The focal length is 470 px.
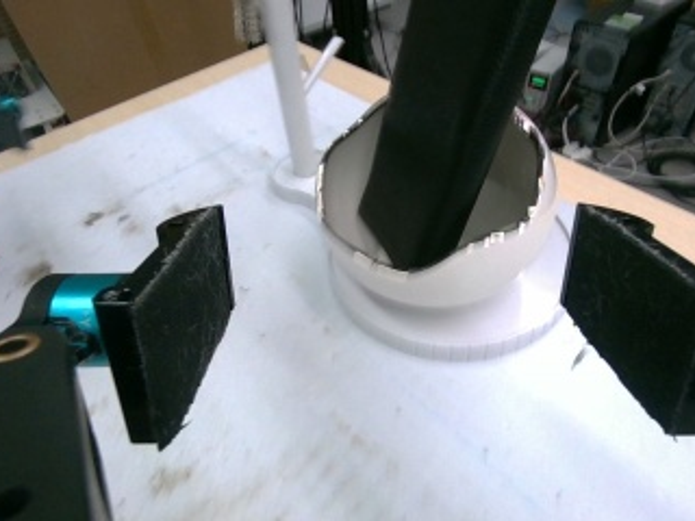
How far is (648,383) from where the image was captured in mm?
82

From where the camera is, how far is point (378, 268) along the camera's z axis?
240 mm

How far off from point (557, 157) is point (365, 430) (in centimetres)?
30.2

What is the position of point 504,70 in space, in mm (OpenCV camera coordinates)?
(59, -71, 175)

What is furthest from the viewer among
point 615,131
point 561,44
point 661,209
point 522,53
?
point 561,44

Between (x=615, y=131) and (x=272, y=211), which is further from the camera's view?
(x=615, y=131)

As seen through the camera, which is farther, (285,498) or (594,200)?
(594,200)

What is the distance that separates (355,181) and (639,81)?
4.700ft

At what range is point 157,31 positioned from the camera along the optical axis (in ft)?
5.481

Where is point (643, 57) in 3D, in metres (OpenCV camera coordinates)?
(0.827, -0.567, 1.285)

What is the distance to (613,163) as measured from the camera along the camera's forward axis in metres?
1.354

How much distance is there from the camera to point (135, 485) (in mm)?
245

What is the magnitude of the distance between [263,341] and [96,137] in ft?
1.120

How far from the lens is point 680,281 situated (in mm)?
73

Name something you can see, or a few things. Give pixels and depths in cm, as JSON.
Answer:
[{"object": "tall black block", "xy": [448, 120], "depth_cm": 19.9}, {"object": "white bowl", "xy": [444, 270], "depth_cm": 22.5}]

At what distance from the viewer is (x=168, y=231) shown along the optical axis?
0.095 m

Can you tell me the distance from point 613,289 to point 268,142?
1.343 feet

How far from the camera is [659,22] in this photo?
1.230m
